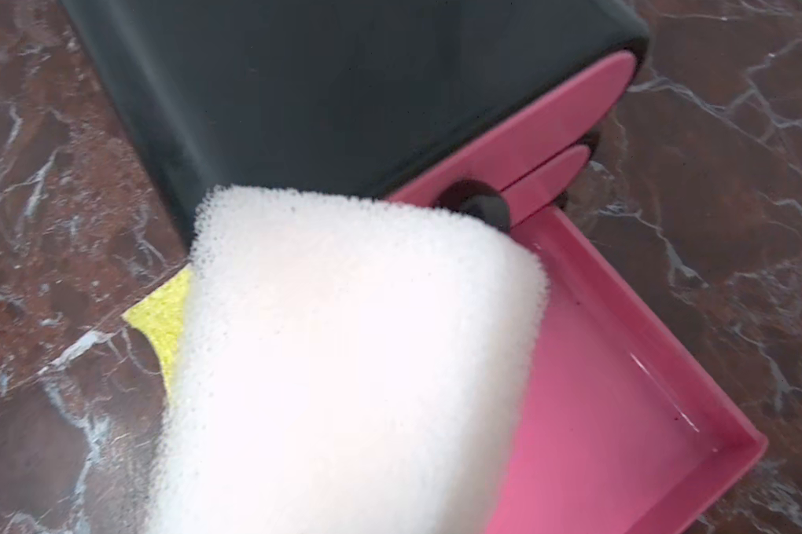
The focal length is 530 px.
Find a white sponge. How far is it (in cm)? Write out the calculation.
Position in the image: (361, 309)
Opposite edges: (160, 456), (488, 514)
Size in pixels = sqrt((488 - 160)^2 + (514 - 456)^2) = 333 px
Real size: about 6.4 cm
Distance from the camera = focal length * real size / size in pixels = 530 * 6.4 / 333 = 10.2 cm
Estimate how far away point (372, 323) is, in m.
0.09
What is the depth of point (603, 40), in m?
0.19
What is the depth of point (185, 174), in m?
0.19
